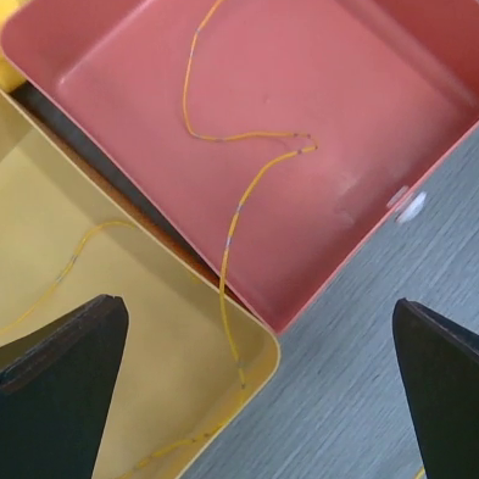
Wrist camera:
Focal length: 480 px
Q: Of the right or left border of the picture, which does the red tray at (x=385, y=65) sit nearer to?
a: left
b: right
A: b
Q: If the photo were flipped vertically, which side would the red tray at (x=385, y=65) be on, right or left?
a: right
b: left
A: a
